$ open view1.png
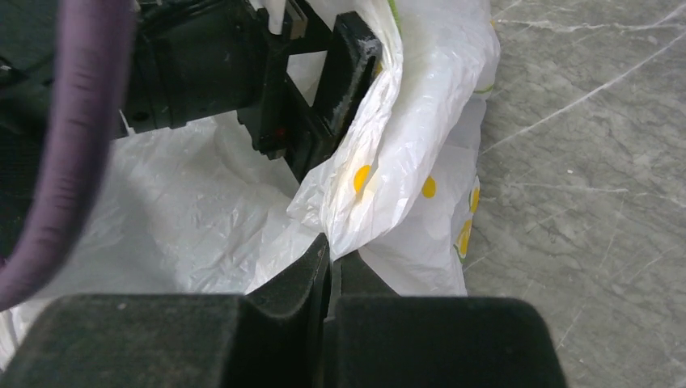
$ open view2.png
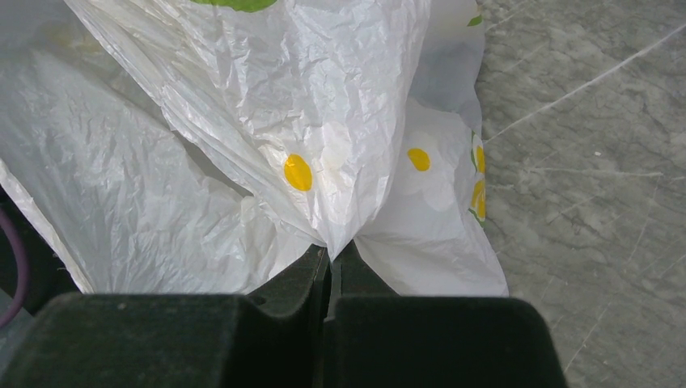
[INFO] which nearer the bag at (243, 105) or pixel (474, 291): the bag at (243, 105)
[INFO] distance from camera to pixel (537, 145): 10.4 inches
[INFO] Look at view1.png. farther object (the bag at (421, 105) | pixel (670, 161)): pixel (670, 161)
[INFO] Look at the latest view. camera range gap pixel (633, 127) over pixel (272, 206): 5.4 inches
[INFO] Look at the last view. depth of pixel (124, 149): 9.2 inches
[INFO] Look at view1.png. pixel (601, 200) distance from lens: 11.4 inches
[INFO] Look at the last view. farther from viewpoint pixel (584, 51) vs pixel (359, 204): pixel (584, 51)
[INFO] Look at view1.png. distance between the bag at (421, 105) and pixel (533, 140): 7.9 inches
